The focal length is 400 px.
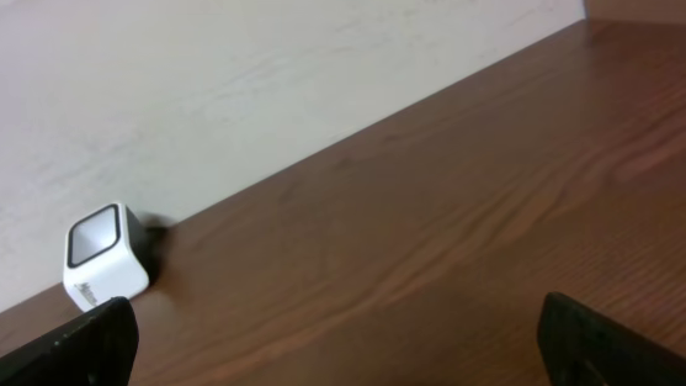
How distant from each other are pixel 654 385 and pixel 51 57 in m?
0.625

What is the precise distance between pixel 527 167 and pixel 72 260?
1.724 ft

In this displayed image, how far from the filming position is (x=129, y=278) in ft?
1.542

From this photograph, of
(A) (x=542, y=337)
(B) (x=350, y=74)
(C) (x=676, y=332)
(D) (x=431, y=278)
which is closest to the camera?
(A) (x=542, y=337)

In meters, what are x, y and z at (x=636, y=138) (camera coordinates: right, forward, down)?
(0.264, 0.363, -0.049)

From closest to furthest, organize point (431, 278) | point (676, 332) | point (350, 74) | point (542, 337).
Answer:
point (542, 337)
point (676, 332)
point (431, 278)
point (350, 74)

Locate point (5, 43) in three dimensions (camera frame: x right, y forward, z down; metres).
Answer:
(-0.413, 0.471, -0.182)

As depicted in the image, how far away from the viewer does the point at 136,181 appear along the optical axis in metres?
0.568

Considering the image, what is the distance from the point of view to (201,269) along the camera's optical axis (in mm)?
478

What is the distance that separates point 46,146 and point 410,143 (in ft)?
1.602

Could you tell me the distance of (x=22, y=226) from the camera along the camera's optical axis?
56.0cm

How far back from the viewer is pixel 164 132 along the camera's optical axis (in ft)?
1.798

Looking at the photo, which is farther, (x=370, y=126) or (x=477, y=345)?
(x=370, y=126)

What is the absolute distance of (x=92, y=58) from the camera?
1.621ft

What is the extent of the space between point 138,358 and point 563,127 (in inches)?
19.33

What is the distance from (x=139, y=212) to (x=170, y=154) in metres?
0.105

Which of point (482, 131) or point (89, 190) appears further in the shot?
point (89, 190)

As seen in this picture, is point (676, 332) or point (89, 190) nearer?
point (676, 332)

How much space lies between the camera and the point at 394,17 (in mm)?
552

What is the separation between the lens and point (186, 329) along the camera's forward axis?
397mm

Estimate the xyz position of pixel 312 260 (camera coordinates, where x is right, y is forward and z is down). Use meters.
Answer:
(-0.031, 0.407, 0.069)

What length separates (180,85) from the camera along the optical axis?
0.528m

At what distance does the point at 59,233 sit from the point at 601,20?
857mm
